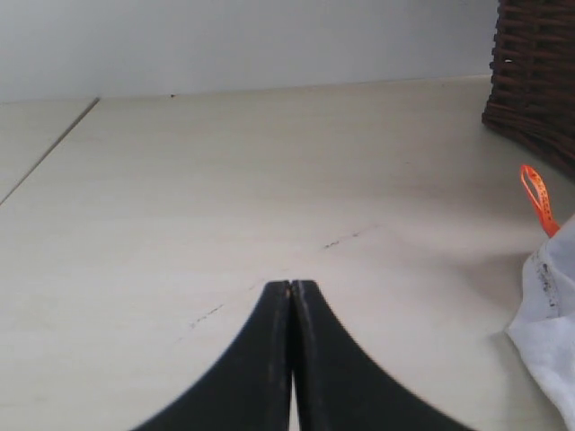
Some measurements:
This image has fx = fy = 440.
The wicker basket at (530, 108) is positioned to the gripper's right.
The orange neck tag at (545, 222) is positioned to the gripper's right.
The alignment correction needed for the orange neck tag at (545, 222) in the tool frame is 19.0 centimeters right and 6.2 centimeters down.
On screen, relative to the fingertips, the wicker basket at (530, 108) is higher.
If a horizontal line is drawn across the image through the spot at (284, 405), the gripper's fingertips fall above it.
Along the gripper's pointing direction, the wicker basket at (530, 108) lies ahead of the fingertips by 35.4 centimeters.
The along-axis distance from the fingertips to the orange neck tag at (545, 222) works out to 20.1 centimeters.
